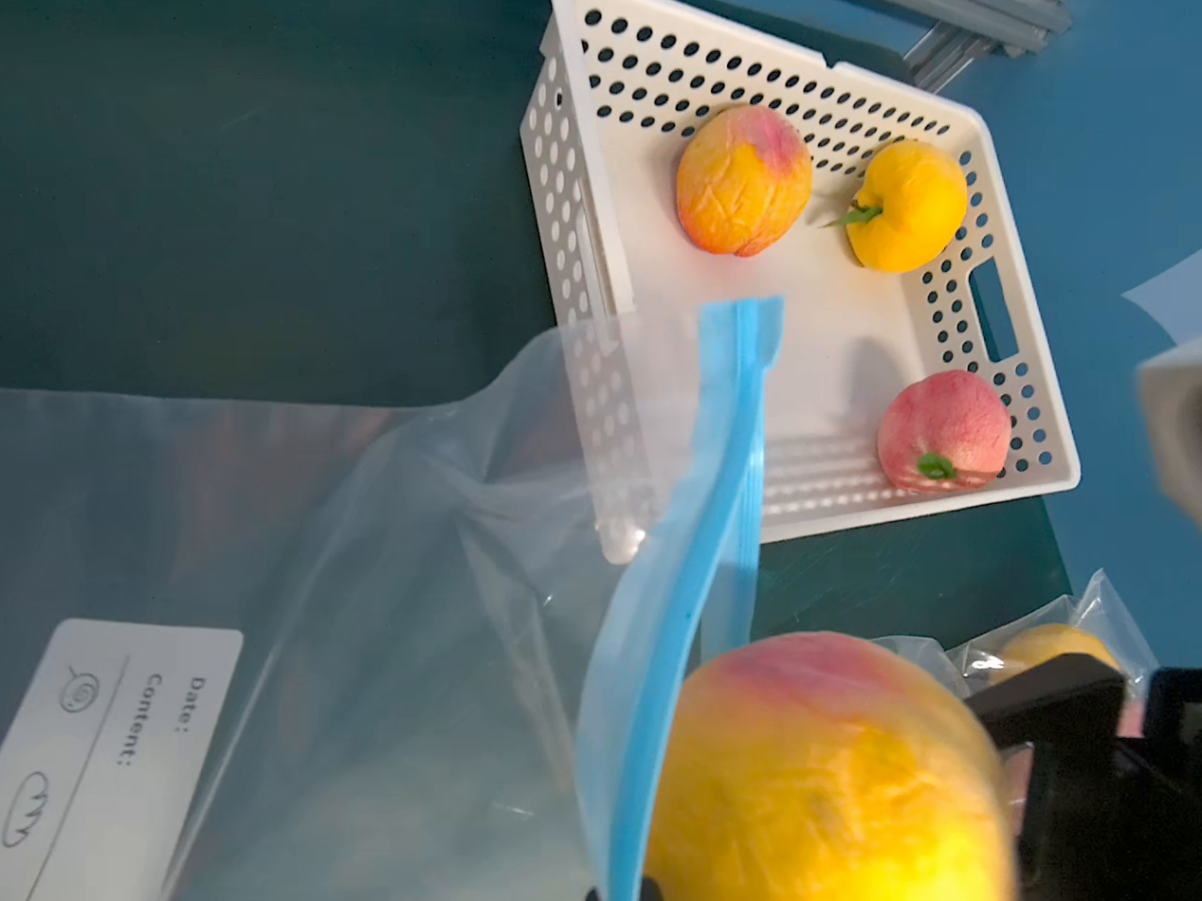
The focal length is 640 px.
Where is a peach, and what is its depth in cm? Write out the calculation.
Pixel: (742, 173)
Opposite edges: (677, 181), (810, 181)
Apparent size = 810 - 677 = 133 px
Real size ≈ 7.5 cm
Depth = focal length * real size / apparent size = 640 * 7.5 / 133 = 36.1 cm
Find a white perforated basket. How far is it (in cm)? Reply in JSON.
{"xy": [654, 63], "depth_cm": 33.6}
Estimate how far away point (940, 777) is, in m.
0.096
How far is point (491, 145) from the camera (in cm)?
33.3
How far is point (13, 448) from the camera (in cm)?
22.0
